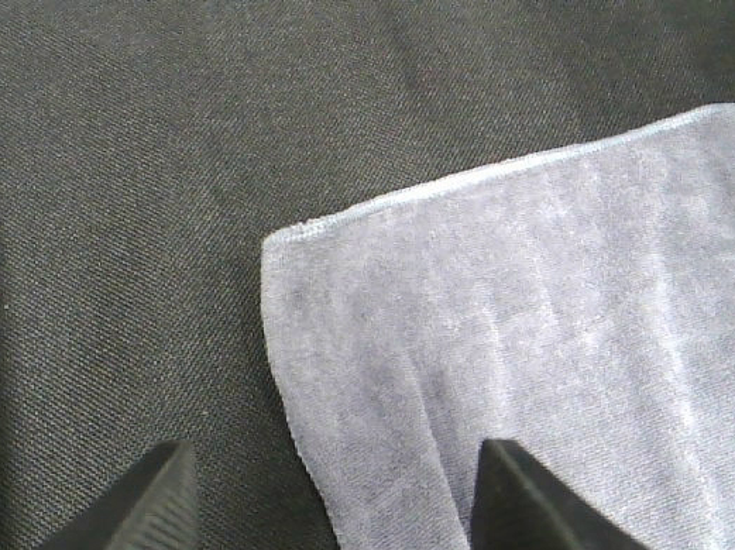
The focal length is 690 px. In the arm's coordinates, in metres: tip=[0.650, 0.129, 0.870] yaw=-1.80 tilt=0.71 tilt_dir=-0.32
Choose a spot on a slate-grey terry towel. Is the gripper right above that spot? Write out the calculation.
Slate-grey terry towel: pixel (580, 302)
Going straight down, the gripper lands at: (296, 524)
Offset right in the image ≈ 0.114 m
Offset up in the image ≈ 0.088 m
Image right, in the arm's axes = (cos(yaw), sin(yaw)) = (cos(-1.80), sin(-1.80)) = (-0.227, -0.974)
Image up, in the arm's axes = (-sin(yaw), cos(yaw)) = (0.974, -0.227)
Move = offset right * image right + offset up * image up = 0.114 * (-0.227, -0.974) + 0.088 * (0.974, -0.227) = (0.060, -0.131) m
Goal = tip + move = (0.650, 0.129) + (0.060, -0.131) = (0.710, -0.002) m
Distance to move = sqrt(0.060^2 + (-0.131)^2) = 0.144 m
Lined up (within 0.02 m)? 0.144 >= 0.02, so no
